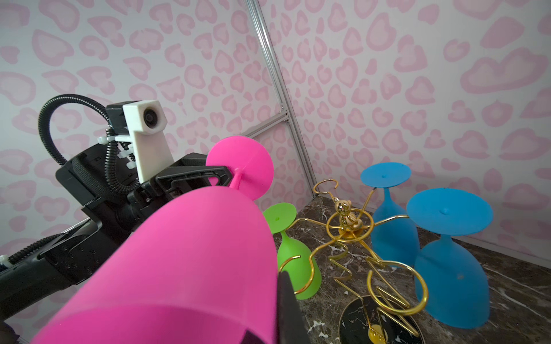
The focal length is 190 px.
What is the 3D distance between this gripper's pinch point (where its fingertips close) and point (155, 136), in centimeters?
21.3

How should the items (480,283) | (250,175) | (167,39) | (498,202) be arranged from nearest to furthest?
(250,175)
(480,283)
(498,202)
(167,39)

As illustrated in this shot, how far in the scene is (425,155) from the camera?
507mm

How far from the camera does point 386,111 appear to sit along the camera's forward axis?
534 mm

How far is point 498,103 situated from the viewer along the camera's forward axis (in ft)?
1.197

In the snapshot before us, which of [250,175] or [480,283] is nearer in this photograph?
[250,175]

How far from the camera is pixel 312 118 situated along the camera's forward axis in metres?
0.765

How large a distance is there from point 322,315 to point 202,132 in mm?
631

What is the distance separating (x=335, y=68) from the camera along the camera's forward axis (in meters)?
0.593

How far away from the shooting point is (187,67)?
0.637m

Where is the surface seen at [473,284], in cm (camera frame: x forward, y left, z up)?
(23.5, -24.6, -12.8)

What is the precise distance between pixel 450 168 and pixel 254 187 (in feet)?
1.743

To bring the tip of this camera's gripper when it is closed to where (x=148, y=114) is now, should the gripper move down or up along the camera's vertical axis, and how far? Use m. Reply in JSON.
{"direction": "up", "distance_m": 0.110}

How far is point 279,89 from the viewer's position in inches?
31.23

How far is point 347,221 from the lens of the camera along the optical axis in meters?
0.279

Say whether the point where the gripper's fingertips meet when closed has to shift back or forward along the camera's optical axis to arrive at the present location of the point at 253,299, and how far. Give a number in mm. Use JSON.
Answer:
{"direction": "back", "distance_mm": 36}

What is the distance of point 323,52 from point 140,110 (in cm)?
57.4

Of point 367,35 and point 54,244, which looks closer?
point 54,244

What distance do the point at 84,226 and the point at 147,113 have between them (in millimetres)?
185

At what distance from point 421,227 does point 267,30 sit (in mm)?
784

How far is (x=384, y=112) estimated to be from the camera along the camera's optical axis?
21.32 inches

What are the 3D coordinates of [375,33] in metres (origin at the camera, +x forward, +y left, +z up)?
(0.472, -0.249, 0.320)

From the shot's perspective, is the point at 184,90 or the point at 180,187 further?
the point at 184,90

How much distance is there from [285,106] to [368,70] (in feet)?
1.178

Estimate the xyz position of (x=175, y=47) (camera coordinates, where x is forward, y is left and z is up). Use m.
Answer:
(0.614, 0.313, 0.376)

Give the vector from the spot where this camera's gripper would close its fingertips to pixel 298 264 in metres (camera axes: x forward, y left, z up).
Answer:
(0.264, -0.047, -0.109)

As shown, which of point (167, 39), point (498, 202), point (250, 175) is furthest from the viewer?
point (167, 39)
